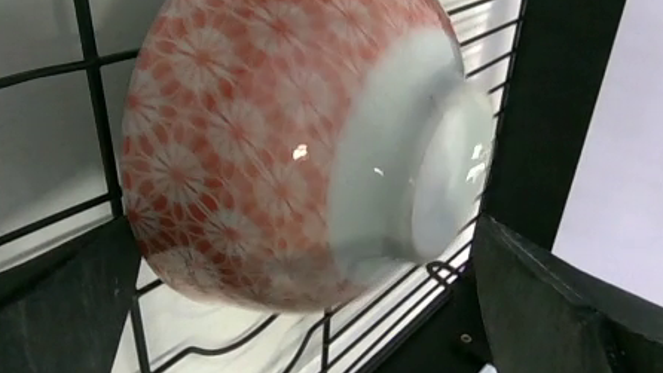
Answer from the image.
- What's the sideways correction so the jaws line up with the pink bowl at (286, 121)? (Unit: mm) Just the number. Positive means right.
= -3
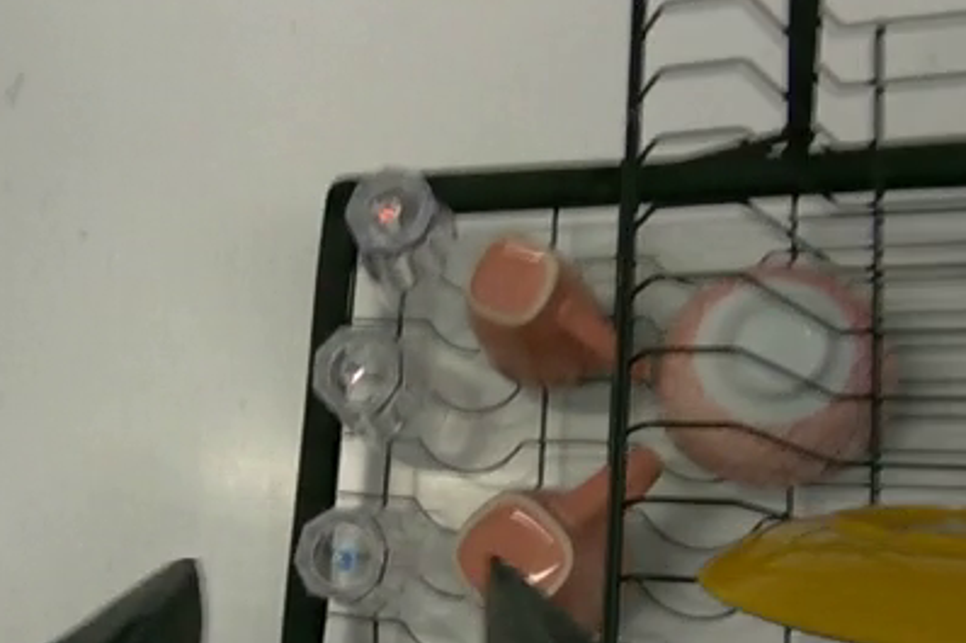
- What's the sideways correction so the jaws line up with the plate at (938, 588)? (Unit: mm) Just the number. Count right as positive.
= 118
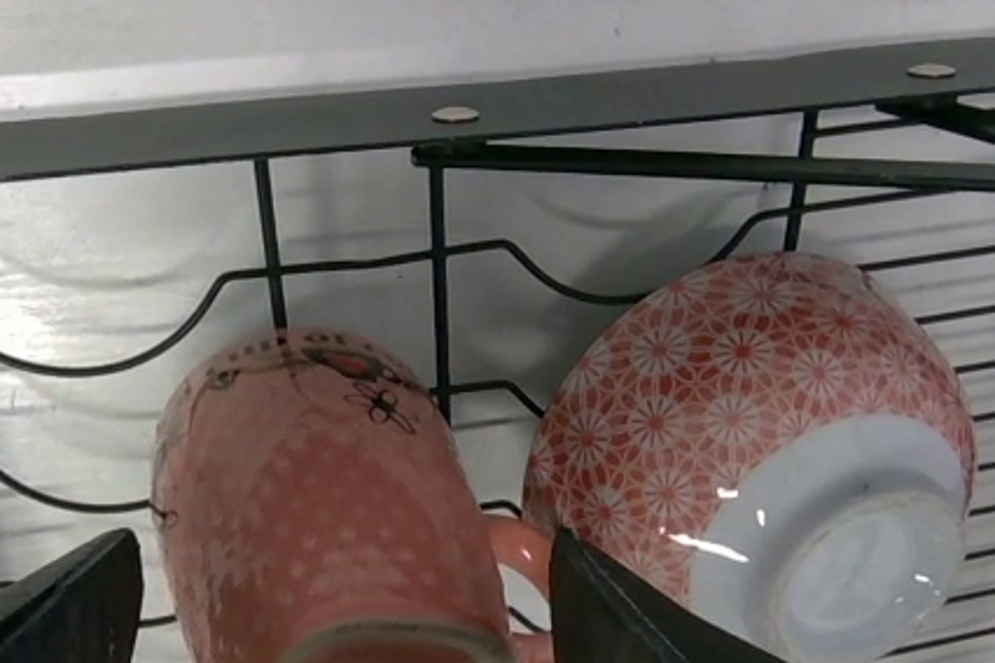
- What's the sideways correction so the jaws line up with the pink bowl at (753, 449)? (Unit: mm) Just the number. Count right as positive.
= 84
